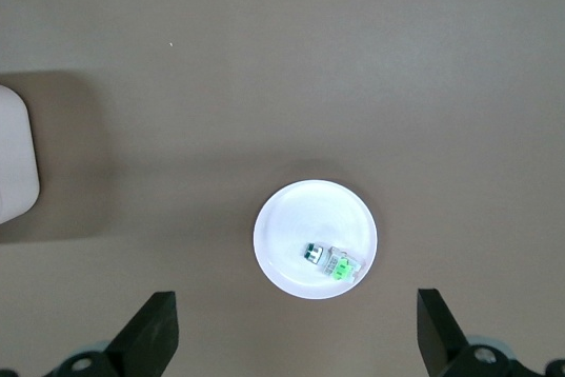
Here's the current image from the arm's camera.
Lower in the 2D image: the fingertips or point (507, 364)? Point (507, 364).
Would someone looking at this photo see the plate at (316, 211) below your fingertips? No.
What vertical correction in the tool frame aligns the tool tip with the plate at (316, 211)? Down 8.3 centimeters.
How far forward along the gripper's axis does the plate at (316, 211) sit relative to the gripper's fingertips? ~43.5 centimeters.
